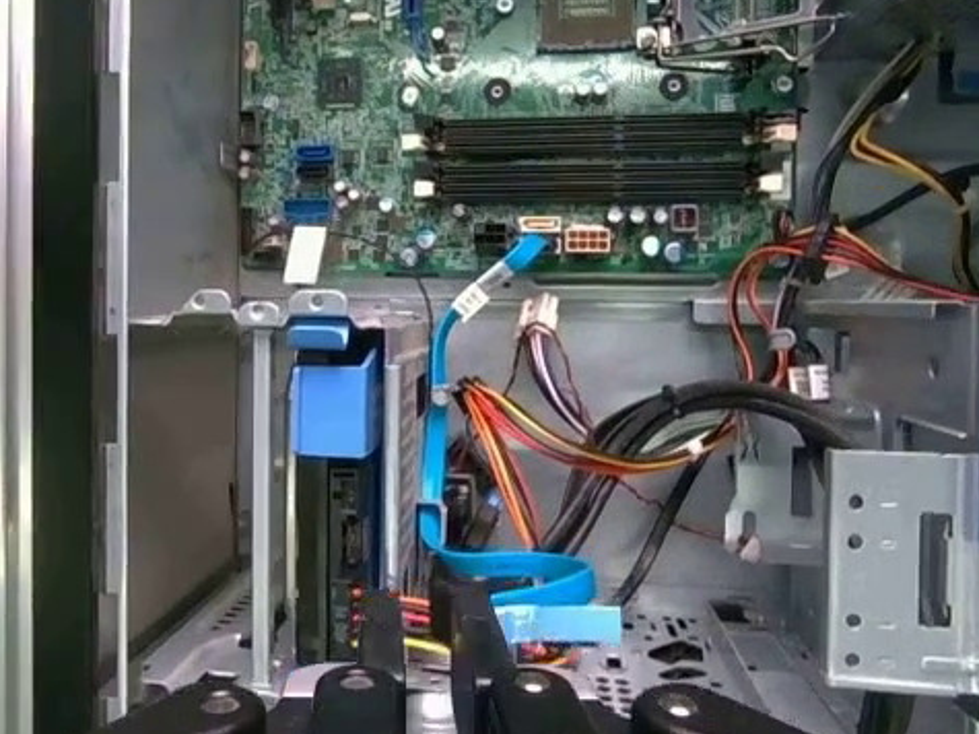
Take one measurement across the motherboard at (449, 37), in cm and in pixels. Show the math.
Real size ~ 24.2 cm
Opposite edges: (244, 35), (796, 43)
Size in pixels = sqrt((796 - 244)**2 + (43 - 35)**2) = 552 px
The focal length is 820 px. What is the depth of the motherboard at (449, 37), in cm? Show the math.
Depth = focal length * real size / size in pixels = 820 * 24.2 / 552 = 35.9 cm
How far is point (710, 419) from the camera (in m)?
0.336
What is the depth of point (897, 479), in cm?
20.2
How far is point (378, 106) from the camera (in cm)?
37.5
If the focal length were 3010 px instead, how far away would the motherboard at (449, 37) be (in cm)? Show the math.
Depth = focal length * real size / size in pixels = 3010 * 24.2 / 552 = 132.0 cm
